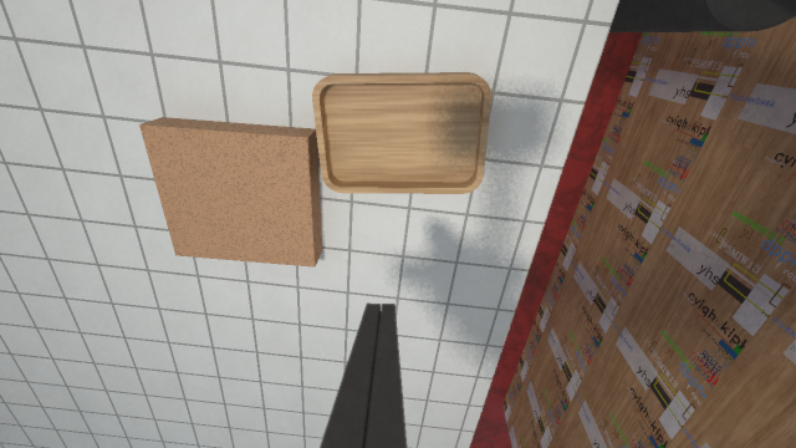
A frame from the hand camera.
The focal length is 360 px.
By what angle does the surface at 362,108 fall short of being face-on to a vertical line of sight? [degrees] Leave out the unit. 0
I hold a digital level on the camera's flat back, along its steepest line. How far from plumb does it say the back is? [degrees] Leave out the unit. 62
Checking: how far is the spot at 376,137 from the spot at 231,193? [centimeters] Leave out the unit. 14
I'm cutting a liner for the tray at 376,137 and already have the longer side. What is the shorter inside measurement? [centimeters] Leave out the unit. 9
